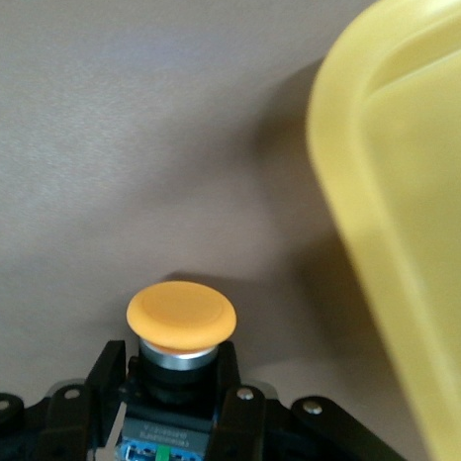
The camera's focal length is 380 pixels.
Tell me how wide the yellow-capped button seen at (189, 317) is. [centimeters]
3.8
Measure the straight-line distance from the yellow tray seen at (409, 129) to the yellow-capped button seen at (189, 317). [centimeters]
10.5
